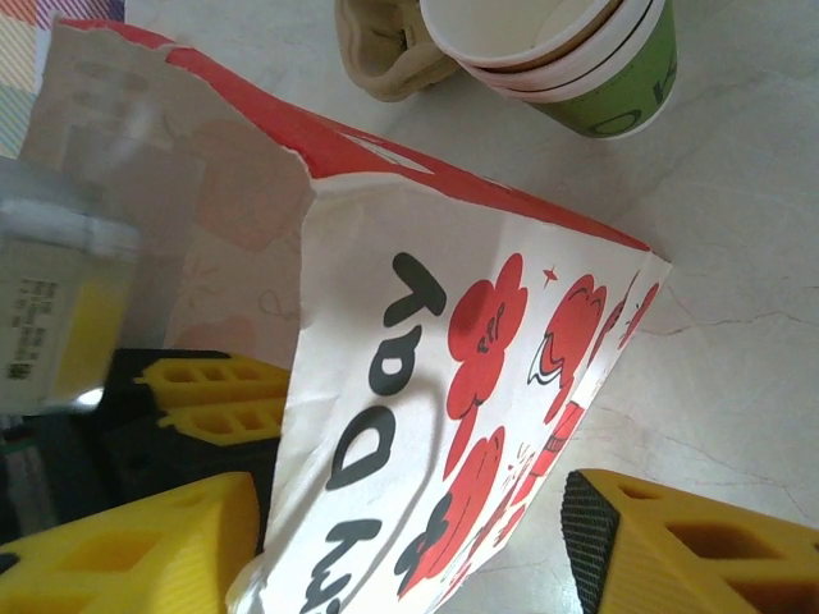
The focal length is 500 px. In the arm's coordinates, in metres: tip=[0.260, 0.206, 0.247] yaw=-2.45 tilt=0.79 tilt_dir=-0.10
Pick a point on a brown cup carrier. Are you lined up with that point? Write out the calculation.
Brown cup carrier: pixel (376, 58)
Going straight down, the gripper lands at: (649, 392)
Gap right in the image ≈ -0.156 m
Gap up in the image ≈ 0.228 m
Image right, in the arm's axes = (cos(yaw), sin(yaw)) = (cos(-2.45), sin(-2.45)) = (-0.770, -0.638)
Image up, in the arm's axes = (-sin(yaw), cos(yaw)) = (0.638, -0.770)
Move = gap right × image right + gap up × image up = -0.156 × (-0.770, -0.638) + 0.228 × (0.638, -0.770) = (0.266, -0.076) m
Target = tip + move = (0.260, 0.206) + (0.266, -0.076) = (0.526, 0.130) m
Length of the move = √(0.266² + (-0.076)²) = 0.277 m
Lined up (within 0.02 m)? 0.277 ≥ 0.02, so no
